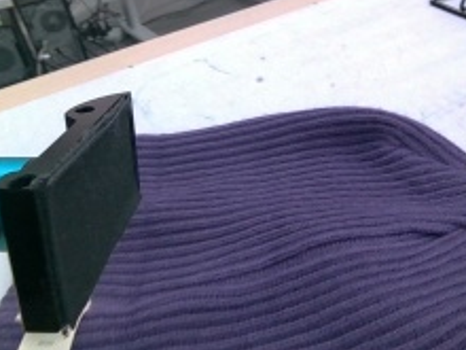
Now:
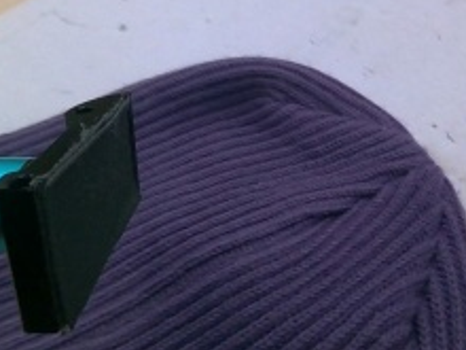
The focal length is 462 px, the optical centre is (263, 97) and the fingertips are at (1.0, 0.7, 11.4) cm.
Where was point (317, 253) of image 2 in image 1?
[420, 258]
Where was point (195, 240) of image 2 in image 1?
[316, 229]
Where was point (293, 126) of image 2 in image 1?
[404, 166]
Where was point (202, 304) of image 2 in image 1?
[320, 275]
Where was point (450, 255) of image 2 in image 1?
out of view
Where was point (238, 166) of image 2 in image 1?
[353, 189]
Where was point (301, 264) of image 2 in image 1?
[405, 262]
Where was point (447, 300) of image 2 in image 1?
out of view
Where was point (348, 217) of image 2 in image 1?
[448, 238]
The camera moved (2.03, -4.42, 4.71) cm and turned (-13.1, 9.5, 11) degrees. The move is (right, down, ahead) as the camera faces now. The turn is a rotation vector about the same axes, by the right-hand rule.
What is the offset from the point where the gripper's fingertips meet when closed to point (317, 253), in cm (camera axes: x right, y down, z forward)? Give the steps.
Match in image 1: (420, 258)
Lens distortion: small
Without the rotation = (420, 258) rotated by (13.1, -9.5, -11) degrees = (349, 120)
Shift in y = 120 − 253 = -133 px
Pixels from centre = 120 − 97 = 23 px
Depth = (focal length × move down − pixels from centre × move ahead) ÷ shift = (462 × (-4.42) − 23 × 4.71) ÷ (-133) = (-2042.04 − 108.33) ÷ (-133) = -2150.37 ÷ (-133) = 16.2 cm
Right of the camera = (x − centre x) × depth ÷ focal length = (317 − 263) × 16.2 ÷ 462 = 1.9 cm
Down from the camera = (y − centre y) × depth ÷ focal length = (253 − 97) × 16.2 ÷ 462 = 5.5 cm
From the fingertips = (right, down, depth) − fingertips = (1.9, 5.5, 16.2) − (1.0, 0.7, 11.4) = (0.9, 4.8, 4.8) cm
Between the fingers? no
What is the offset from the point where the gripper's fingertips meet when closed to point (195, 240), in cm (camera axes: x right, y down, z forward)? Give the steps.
Match in image 1: (316, 229)
Lens distortion: small
Without the rotation = (316, 229) rotated by (13.1, -9.5, -11) degrees = (252, 115)
Shift in y = 115 − 240 = -125 px
Pixels from centre = 115 − 97 = 18 px
Depth = (focal length × move down − pixels from centre × move ahead) ÷ shift = (462 × (-4.42) − 18 × 4.71) ÷ (-125) = (-2042.04 − 84.78) ÷ (-125) = -2126.82 ÷ (-125) = 17.0 cm
Right of the camera = (x − centre x) × depth ÷ focal length = (195 − 263) × 17.0 ÷ 462 = -2.5 cm
Down from the camera = (y − centre y) × depth ÷ focal length = (240 − 97) × 17.0 ÷ 462 = 5.3 cm
From the fingertips = (right, down, depth) − fingertips = (-2.5, 5.3, 17.0) − (1.0, 0.7, 11.4) = (-3.5, 4.6, 5.6) cm
Between the fingers? no
